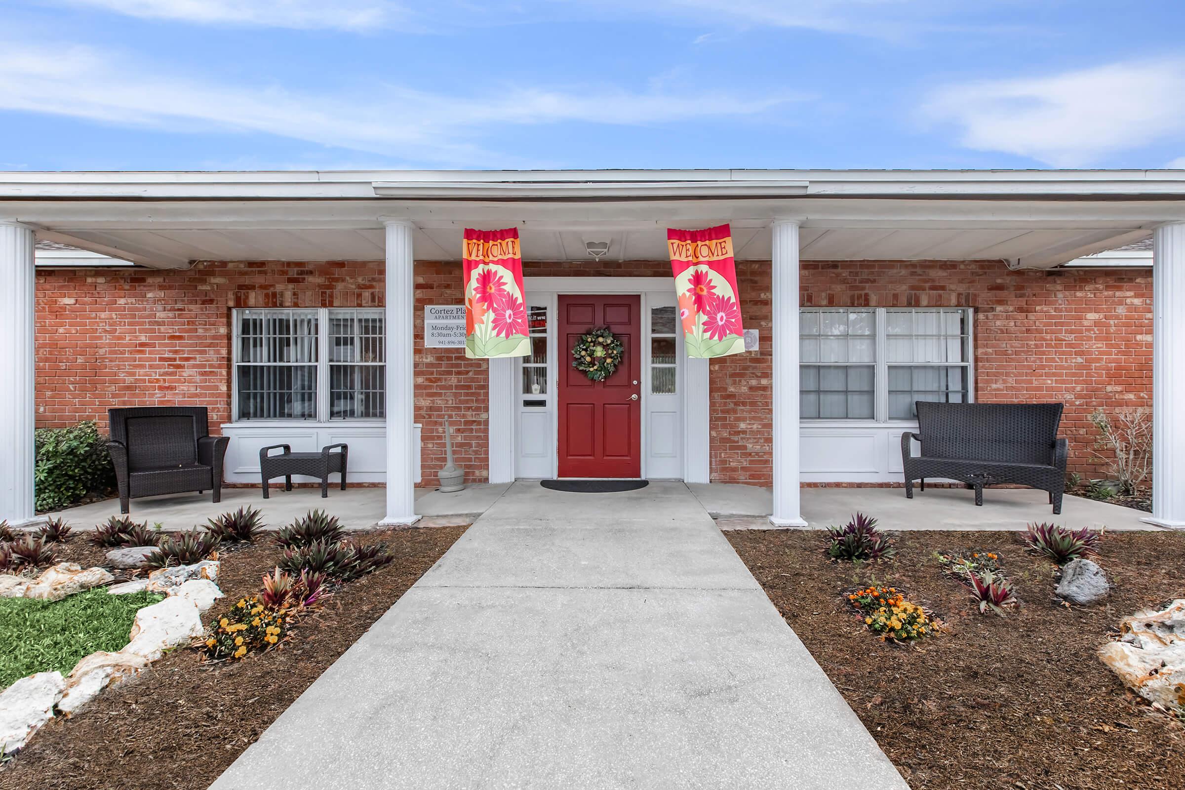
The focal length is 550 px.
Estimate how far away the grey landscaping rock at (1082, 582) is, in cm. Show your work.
Edge pixels: (1055, 589), (1109, 589)
Physical size ≈ 31.5 cm
Apparent size = 1109 - 1055 = 54 px
Depth = focal length · physical size / apparent size = 550 · 31.5 / 54 = 320.8 cm
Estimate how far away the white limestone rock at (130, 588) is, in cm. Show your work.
Edge pixels: (107, 591), (147, 584)
Physical size ≈ 25.4 cm
Apparent size = √((147 - 107)² + (591 - 584)²) = 41 px
Depth = focal length · physical size / apparent size = 550 · 25.4 / 41 = 340.7 cm
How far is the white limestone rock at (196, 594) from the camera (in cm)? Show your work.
Edge pixels: (168, 590), (223, 594)
Physical size ≈ 32.5 cm
Apparent size = √((223 - 168)² + (594 - 590)²) = 55 px
Depth = focal length · physical size / apparent size = 550 · 32.5 / 55 = 325.0 cm
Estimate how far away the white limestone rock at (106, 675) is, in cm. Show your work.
Edge pixels: (57, 708), (141, 657)
Physical size ≈ 42.3 cm
Apparent size = √((141 - 57)² + (708 - 657)²) = 98 px
Depth = focal length · physical size / apparent size = 550 · 42.3 / 98 = 237.4 cm
